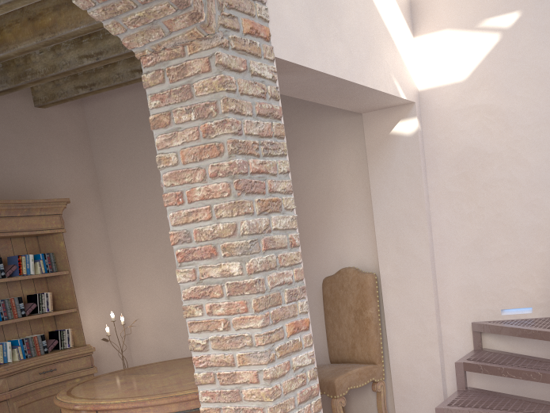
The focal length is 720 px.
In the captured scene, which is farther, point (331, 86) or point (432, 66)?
point (432, 66)

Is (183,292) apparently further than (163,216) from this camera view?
No

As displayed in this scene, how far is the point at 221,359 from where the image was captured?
3110 mm

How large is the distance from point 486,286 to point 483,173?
2.40 feet

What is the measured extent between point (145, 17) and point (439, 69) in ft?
8.24

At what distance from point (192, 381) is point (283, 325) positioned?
1183 millimetres

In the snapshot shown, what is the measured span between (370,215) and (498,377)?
1.47 metres

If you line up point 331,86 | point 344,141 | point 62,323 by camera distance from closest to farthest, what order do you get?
1. point 331,86
2. point 344,141
3. point 62,323

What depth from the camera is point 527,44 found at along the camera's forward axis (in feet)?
15.5

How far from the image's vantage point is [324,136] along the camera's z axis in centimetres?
544

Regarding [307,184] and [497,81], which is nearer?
[497,81]

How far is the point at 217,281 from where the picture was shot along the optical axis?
3116 mm

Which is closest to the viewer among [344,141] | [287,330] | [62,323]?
[287,330]

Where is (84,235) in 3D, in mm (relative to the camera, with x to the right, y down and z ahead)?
(-1573, 259, 6281)

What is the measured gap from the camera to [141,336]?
6397mm

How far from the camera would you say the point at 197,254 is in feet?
10.3

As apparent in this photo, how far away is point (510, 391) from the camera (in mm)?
4727

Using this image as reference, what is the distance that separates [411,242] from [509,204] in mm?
695

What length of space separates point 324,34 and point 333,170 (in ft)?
5.26

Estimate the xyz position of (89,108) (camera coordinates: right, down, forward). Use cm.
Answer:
(-152, -75, 655)

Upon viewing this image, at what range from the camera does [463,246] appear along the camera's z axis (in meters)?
4.91

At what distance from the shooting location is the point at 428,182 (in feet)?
16.5

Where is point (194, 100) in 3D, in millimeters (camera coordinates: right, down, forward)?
(-315, -402, 3141)
